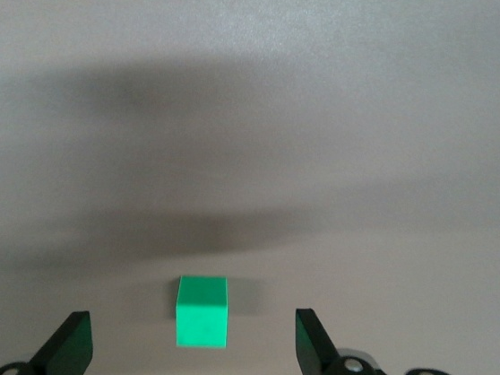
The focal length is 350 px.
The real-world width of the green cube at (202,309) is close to 3.5 centimeters.
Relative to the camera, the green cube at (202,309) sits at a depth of 23.1 centimeters.
